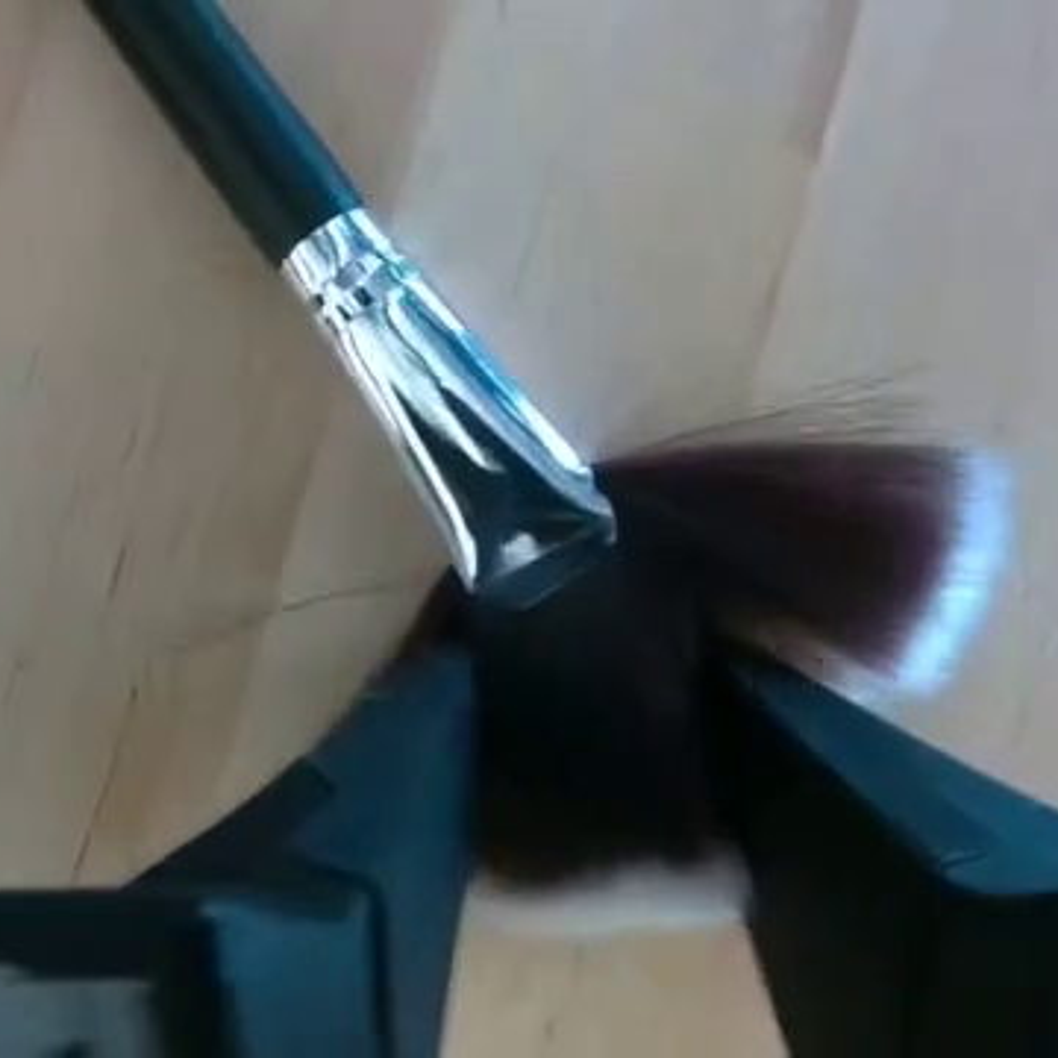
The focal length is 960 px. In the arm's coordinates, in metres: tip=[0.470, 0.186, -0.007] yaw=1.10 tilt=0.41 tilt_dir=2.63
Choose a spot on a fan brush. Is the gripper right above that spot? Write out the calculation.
Fan brush: at (462, 442)
Going straight down, the gripper lands at: (604, 682)
Offset right in the image ~ -0.016 m
Offset up in the image ~ 0.024 m
Image right, in the arm's axes = (cos(yaw), sin(yaw)) = (cos(1.10), sin(1.10)) = (0.454, 0.891)
Image up, in the arm's axes = (-sin(yaw), cos(yaw)) = (-0.891, 0.454)
Move = offset right * image right + offset up * image up = -0.016 * (0.454, 0.891) + 0.024 * (-0.891, 0.454) = (-0.029, -0.003) m
Goal = tip + move = (0.470, 0.186) + (-0.029, -0.003) = (0.441, 0.183) m
Distance to move = sqrt((-0.029)**2 + (-0.003)**2) = 0.029 m
Lined up (within 0.02 m)? 0.029 >= 0.02, so no
